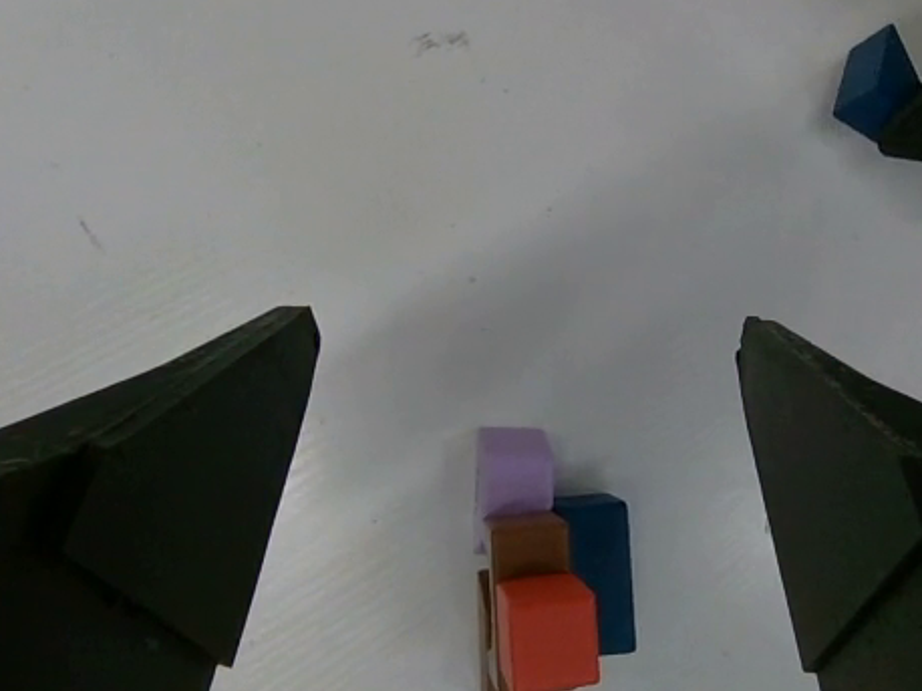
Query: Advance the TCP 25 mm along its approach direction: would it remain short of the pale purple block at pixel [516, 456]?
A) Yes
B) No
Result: A)
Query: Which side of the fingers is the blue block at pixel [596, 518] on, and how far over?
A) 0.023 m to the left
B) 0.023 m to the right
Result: B)
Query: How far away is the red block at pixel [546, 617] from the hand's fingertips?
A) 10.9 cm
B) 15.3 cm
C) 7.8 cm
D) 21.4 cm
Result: B)
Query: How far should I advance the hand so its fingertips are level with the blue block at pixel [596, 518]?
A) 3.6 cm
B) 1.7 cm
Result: A)
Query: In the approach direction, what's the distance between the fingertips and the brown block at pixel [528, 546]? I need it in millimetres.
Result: 16 mm.
